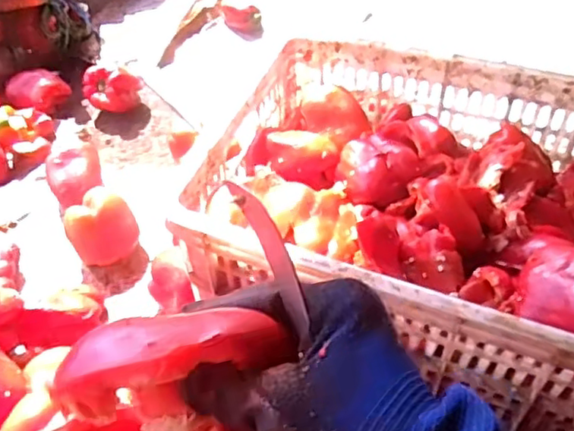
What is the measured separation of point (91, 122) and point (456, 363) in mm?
833

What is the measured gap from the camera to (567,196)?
2.327ft

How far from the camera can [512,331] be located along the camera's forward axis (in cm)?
47.6

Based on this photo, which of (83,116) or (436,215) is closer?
(436,215)

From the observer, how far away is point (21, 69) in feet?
3.755

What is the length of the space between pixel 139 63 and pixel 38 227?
1.420 feet

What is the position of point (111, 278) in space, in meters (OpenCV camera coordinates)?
(-0.263, 0.095, 0.904)

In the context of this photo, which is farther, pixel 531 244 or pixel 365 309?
pixel 531 244

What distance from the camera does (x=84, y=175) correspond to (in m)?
0.953

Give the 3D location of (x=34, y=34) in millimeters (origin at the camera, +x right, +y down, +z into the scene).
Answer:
(-487, -349, 1159)

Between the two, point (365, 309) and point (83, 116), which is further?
point (83, 116)

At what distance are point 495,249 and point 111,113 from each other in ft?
2.571

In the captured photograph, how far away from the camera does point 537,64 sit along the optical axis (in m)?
1.229

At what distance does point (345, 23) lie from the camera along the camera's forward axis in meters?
1.320

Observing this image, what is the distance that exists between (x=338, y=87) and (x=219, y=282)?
0.321 m

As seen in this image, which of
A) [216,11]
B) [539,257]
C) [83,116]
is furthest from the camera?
[216,11]

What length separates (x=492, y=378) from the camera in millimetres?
566

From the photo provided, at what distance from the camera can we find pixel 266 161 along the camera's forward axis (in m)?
0.718

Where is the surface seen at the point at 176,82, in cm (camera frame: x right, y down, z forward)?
(-22.6, -27.3, 123.0)

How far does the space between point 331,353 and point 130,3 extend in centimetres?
141.3

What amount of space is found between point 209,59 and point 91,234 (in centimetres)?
56.8

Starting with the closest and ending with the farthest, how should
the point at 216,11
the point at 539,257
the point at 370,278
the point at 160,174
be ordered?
the point at 370,278 → the point at 539,257 → the point at 160,174 → the point at 216,11

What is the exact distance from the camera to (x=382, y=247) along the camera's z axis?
59.3 centimetres
